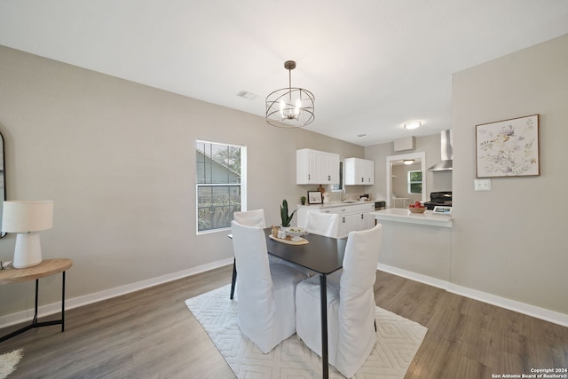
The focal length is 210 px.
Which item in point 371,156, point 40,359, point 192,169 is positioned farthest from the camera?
point 371,156

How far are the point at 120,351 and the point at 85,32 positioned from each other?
8.67 ft

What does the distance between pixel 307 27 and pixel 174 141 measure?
7.09 feet

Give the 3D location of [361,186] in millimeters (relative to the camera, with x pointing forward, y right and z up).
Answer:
(6375, 2390, 82)

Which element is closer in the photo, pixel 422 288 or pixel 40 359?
pixel 40 359

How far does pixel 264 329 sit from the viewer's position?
5.13ft

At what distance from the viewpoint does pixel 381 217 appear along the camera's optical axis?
3.10 metres

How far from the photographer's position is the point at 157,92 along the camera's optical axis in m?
2.73

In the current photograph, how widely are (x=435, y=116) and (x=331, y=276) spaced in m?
3.76

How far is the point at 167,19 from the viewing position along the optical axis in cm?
164

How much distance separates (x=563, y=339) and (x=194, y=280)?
364 cm

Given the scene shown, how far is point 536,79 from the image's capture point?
6.50 feet

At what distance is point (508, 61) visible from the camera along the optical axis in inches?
83.0

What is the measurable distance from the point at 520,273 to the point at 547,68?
6.49 feet

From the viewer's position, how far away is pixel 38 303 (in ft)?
6.68

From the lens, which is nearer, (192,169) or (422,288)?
(422,288)

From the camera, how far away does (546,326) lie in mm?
1833

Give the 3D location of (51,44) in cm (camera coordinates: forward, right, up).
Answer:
(190, -213, 133)

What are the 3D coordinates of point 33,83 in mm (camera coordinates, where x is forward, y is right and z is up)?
(2018, -2442, 1029)

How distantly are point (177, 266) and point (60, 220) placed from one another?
1.34 metres

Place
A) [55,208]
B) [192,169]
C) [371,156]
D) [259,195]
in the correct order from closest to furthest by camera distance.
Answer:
[55,208] → [192,169] → [259,195] → [371,156]

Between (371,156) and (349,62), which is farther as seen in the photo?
(371,156)

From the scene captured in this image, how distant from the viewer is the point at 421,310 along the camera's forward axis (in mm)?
2094
